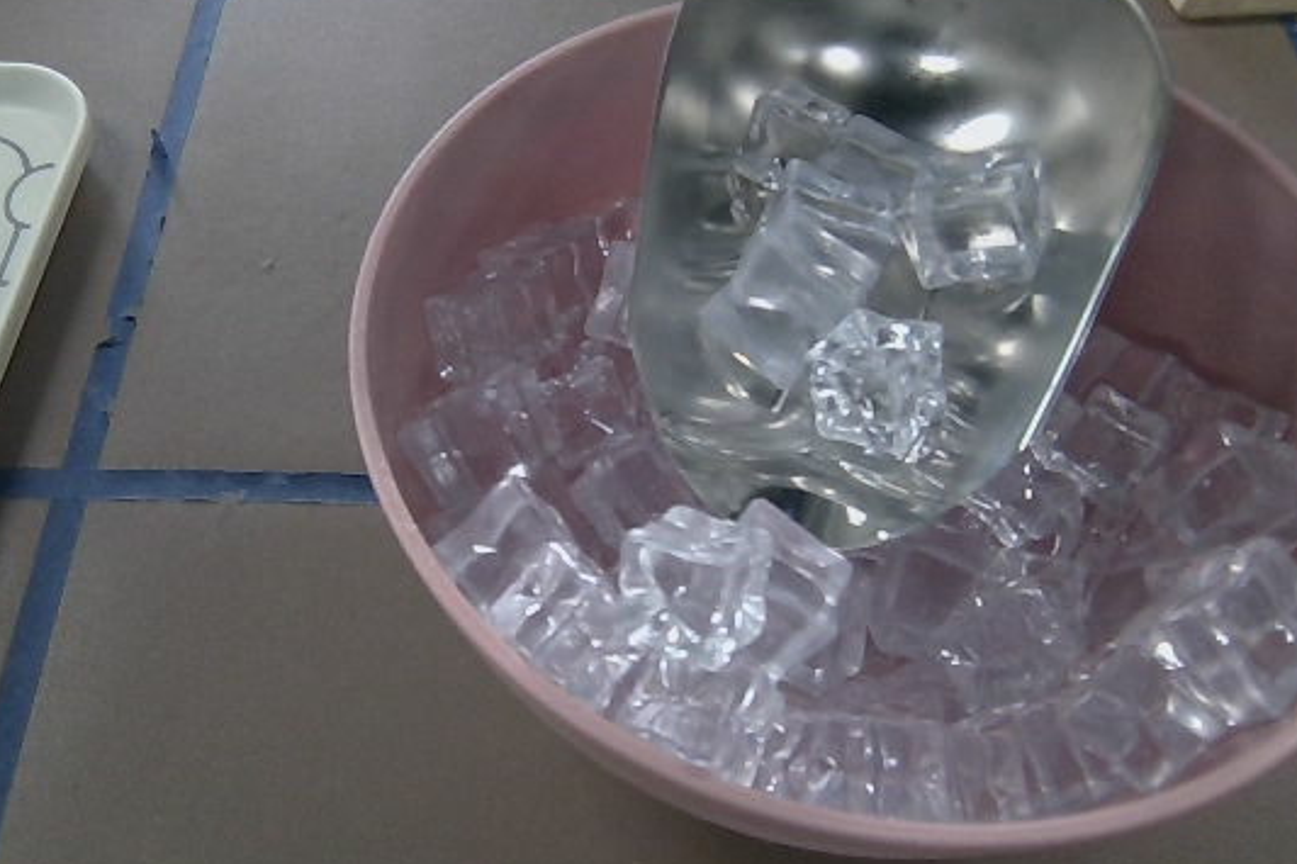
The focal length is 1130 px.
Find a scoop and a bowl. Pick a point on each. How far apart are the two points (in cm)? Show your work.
Scoop: pixel (957, 25), depth ≈ 24.9 cm
Bowl: pixel (1222, 281), depth ≈ 25.7 cm
Offset across the image ≈ 8.4 cm
Depth offset = 25.7 − 24.9 = 0.8 cm
Total distance = √(offset across the image² + depth offset²) = √(8.4² + 0.8²) = 8.4 cm
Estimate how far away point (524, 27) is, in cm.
41.2
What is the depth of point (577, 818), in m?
0.26
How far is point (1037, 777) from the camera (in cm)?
20.1
